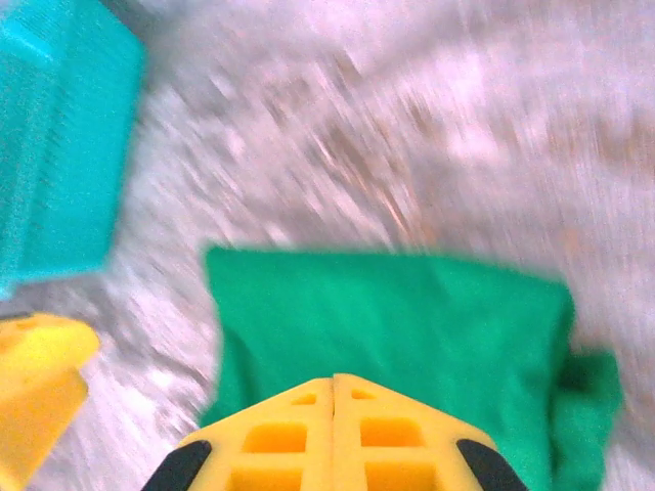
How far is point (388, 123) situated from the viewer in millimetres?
270

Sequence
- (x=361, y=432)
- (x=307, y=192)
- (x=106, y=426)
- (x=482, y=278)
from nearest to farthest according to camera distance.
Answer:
(x=361, y=432)
(x=482, y=278)
(x=307, y=192)
(x=106, y=426)

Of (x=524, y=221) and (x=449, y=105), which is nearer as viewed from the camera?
(x=524, y=221)

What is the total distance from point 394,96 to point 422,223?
3.62 inches

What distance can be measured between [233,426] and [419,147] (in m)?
0.220

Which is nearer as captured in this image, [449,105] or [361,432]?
[361,432]

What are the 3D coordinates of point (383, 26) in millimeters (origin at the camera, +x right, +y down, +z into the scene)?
(39, -158, 284)

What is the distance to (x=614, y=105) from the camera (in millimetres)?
195

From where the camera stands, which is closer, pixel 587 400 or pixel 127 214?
pixel 587 400

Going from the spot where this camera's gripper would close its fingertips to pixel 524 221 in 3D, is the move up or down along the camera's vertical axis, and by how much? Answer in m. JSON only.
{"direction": "up", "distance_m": 0.048}

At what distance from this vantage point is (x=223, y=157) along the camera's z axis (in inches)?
14.61

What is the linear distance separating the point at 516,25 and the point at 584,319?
0.552ft

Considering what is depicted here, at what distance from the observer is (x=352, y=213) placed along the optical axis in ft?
0.911

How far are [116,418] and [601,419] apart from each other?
1.439ft

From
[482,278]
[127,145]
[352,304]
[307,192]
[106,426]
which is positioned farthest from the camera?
[127,145]

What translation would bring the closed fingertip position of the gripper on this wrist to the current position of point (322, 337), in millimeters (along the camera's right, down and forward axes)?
(-5, 20, 151)

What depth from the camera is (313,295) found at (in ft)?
0.813

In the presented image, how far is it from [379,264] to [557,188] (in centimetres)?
10.0

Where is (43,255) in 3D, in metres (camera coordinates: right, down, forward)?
(-0.286, 0.009, 0.396)

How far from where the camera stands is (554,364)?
170mm

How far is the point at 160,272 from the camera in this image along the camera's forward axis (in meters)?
0.407

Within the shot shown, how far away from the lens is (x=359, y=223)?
0.896ft

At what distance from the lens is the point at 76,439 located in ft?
1.520

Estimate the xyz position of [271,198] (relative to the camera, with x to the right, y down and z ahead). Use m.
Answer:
(-0.047, -0.038, 0.327)

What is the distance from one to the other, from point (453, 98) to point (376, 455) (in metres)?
0.233

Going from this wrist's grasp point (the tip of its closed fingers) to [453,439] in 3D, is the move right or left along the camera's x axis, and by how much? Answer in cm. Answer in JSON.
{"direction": "right", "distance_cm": 1.9}

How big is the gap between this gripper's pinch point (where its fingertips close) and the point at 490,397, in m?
0.120
